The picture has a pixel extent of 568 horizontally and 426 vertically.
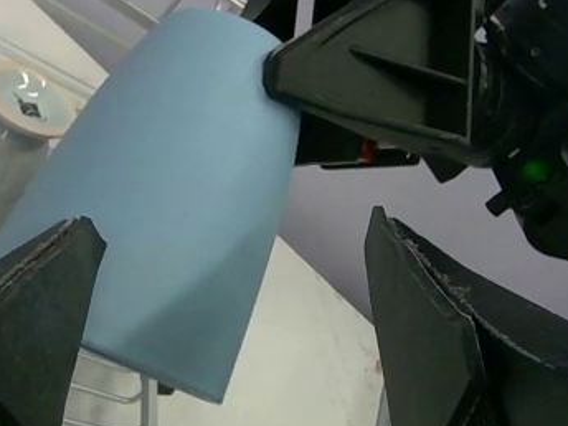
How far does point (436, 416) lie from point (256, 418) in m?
0.500

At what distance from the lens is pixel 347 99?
0.659 feet

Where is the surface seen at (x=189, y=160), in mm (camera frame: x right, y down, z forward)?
(-25, -14, 168)

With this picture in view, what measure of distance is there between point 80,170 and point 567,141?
0.252 m

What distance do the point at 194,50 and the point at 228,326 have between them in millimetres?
79

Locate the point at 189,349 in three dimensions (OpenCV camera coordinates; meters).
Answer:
(-0.024, 0.033, 0.161)

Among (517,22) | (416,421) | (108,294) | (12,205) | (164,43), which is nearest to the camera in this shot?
(416,421)

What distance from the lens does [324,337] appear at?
0.725 metres

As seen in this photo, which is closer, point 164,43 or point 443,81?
point 164,43

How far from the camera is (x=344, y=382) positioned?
69.7 centimetres

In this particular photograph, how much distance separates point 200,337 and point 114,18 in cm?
71.4

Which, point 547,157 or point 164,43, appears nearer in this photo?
point 164,43

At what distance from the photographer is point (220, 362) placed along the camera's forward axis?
16.9 centimetres

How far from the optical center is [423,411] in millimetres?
106

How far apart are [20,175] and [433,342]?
360 mm

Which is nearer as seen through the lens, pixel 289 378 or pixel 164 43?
pixel 164 43

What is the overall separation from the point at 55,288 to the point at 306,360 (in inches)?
22.57

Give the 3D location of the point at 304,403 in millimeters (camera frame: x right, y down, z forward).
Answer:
(19, 181, 632)

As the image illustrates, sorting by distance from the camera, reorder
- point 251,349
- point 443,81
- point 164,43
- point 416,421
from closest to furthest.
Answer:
point 416,421, point 164,43, point 443,81, point 251,349

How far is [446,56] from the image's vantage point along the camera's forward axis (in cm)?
22.8

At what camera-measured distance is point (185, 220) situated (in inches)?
6.45

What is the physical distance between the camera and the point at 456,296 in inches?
3.92

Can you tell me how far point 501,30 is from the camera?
298 mm
